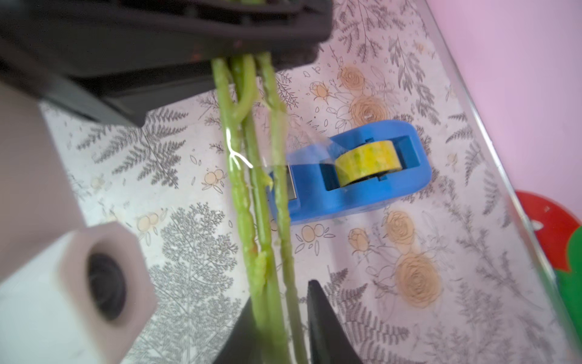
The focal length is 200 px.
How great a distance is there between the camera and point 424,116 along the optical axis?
0.21 metres

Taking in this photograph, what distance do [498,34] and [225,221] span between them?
32.7 cm

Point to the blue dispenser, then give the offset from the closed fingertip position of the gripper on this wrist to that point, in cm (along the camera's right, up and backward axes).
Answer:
(409,186), offset (8.3, 4.6, -4.5)

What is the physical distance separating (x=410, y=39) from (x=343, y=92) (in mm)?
115

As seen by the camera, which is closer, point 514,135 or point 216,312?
point 216,312

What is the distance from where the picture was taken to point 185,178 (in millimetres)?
175

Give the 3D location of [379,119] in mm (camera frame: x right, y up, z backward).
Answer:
(94, 57, -209)

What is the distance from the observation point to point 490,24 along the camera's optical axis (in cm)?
21.9

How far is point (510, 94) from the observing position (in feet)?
0.70

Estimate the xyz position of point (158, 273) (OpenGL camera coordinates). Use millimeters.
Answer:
(-98, -68, -155)

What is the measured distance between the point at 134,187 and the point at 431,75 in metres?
0.32

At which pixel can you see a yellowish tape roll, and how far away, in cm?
[367, 164], 13.2 cm

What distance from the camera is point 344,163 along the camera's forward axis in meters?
0.14

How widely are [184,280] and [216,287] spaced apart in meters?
0.02

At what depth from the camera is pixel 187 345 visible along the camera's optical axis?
0.480ft

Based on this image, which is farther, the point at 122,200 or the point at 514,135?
the point at 514,135

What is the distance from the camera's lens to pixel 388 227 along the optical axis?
18.2cm

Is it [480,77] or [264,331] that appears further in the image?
[480,77]

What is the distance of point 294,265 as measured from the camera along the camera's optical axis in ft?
0.55
